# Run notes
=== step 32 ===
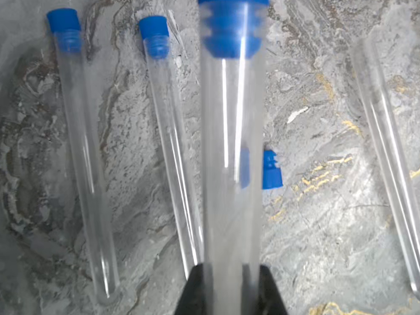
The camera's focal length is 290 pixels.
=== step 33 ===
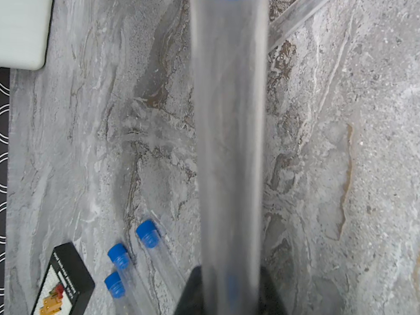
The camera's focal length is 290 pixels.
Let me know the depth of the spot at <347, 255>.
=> 17.7cm
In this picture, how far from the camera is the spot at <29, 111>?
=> 46.7cm
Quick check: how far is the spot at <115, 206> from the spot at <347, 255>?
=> 24.1cm
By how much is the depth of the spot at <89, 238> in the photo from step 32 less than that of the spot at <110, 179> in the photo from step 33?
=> 14.7cm
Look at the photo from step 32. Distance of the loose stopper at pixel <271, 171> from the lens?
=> 16.5cm
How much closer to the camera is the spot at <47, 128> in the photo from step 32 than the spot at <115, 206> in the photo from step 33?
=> 14.7cm
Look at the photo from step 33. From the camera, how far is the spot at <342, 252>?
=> 17.9cm
